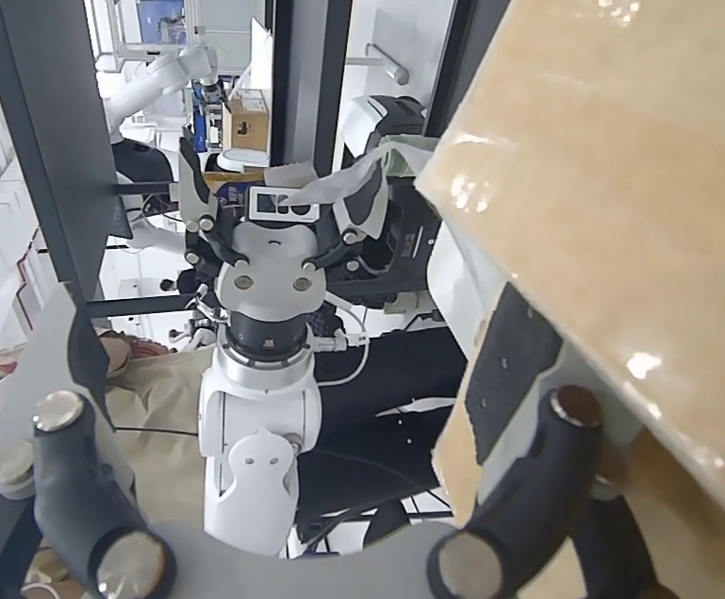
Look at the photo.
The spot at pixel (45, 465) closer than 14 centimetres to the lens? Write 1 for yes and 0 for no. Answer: 1
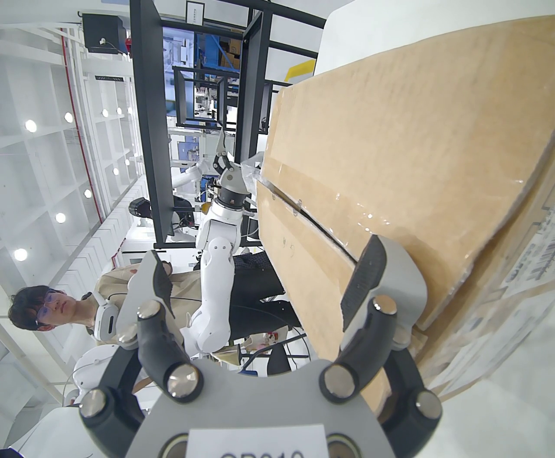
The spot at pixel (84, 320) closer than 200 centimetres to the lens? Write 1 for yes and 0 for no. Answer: 1
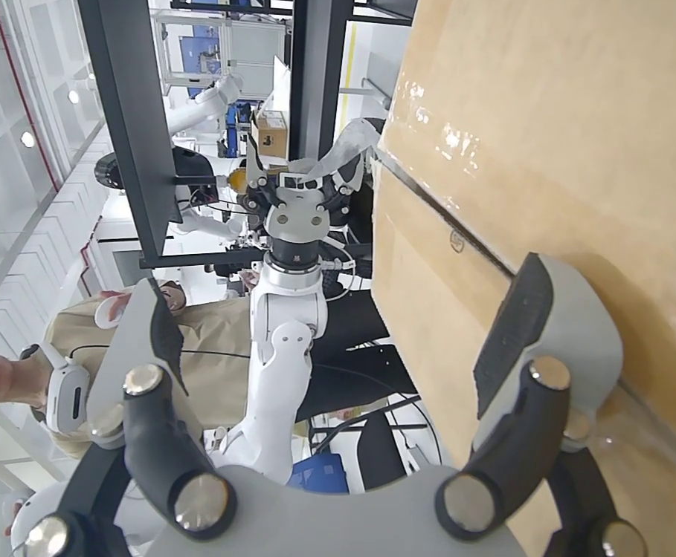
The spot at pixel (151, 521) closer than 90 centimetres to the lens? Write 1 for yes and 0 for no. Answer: 1
